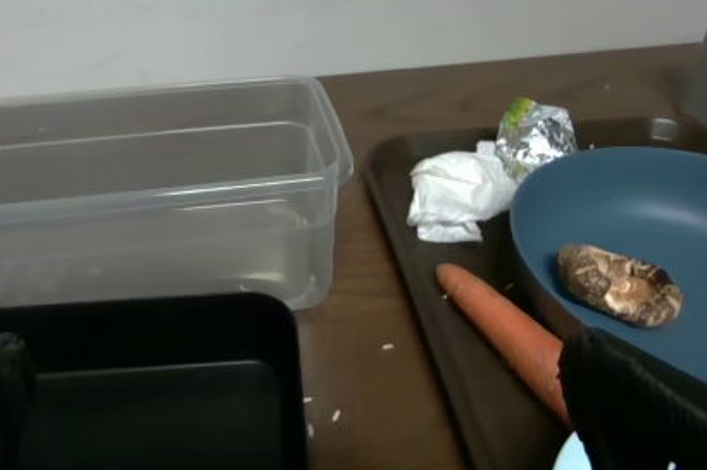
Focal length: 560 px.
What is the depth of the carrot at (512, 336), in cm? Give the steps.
True size ≈ 2.4 cm
Edges: (498, 350), (532, 319)
Size in the image = √((532 - 498)² + (350 - 319)²) = 46 px
Distance = focal length · true size / size in the image = 560 · 2.4 / 46 = 29.2 cm
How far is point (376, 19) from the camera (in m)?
0.605
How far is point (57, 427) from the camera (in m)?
0.265
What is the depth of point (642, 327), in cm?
30.1
